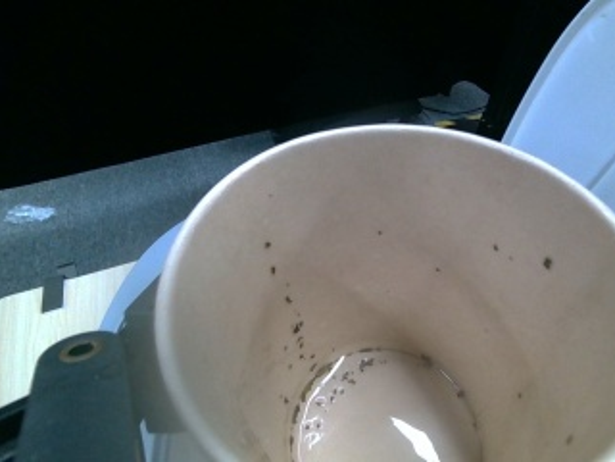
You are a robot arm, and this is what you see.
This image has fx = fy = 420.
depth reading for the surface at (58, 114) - 4 feet
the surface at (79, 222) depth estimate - 5 feet
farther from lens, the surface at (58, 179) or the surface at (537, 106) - the surface at (58, 179)
